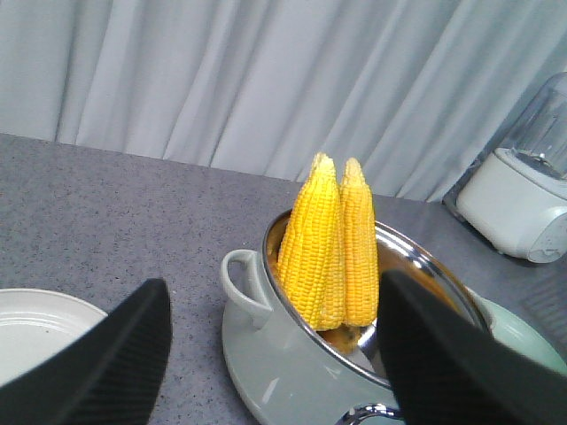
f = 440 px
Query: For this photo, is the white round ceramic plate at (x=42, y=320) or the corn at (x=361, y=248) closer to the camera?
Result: white round ceramic plate
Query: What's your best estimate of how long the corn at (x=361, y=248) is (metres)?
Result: 0.179
